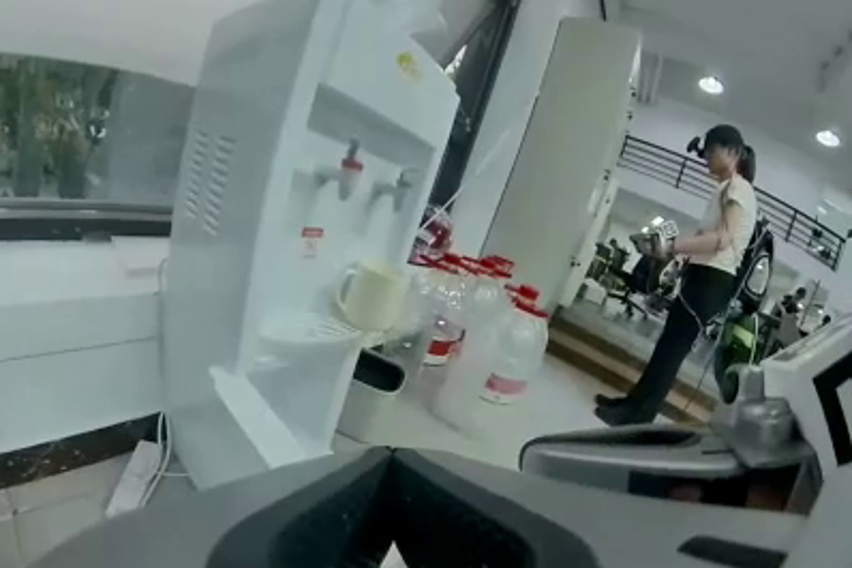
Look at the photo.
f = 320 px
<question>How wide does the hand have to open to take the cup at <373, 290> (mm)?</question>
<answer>Probably around 96 millimeters.</answer>
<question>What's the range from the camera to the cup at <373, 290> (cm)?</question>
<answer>Roughly 45.7 centimeters.</answer>
